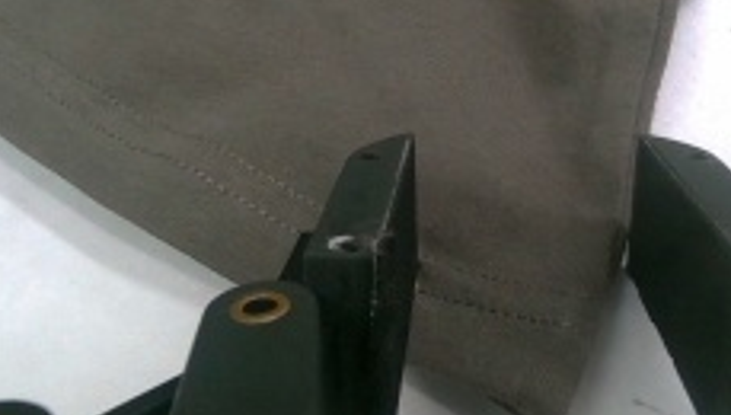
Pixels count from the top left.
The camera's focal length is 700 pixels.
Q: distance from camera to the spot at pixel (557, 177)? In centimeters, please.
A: approx. 9.9 cm
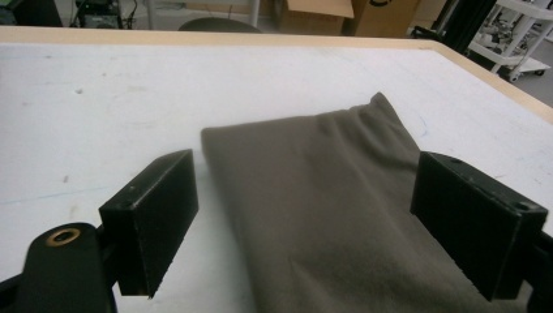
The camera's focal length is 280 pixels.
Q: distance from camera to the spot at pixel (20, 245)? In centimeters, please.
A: approx. 14.2 cm
